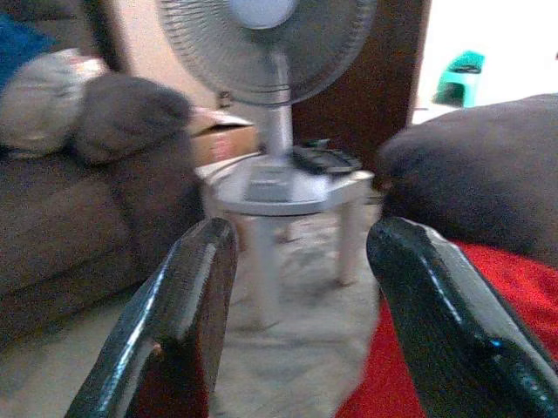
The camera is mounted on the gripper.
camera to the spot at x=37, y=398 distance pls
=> 766 millimeters
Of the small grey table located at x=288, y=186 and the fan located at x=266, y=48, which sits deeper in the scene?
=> the small grey table
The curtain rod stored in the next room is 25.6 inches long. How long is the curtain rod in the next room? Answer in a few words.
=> 25.6 inches
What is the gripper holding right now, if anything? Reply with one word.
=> Nothing
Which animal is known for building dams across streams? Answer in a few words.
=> The beaver
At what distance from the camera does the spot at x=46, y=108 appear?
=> 799 millimeters
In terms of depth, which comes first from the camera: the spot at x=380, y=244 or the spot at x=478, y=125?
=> the spot at x=380, y=244
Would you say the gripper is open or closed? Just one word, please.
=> Open
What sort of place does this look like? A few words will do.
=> A living room
